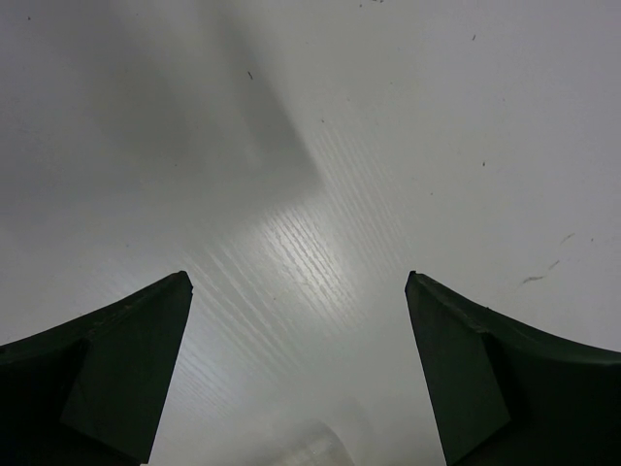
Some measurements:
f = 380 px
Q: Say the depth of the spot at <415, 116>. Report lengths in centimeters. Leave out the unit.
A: 21.4
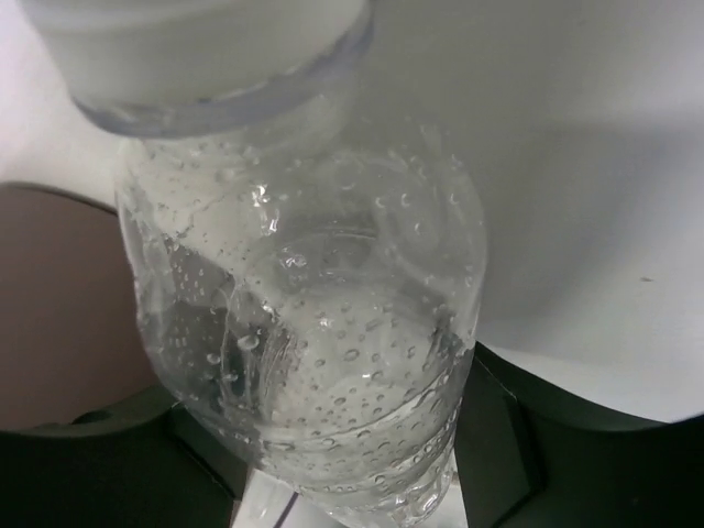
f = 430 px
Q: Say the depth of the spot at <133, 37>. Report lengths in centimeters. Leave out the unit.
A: 8.1
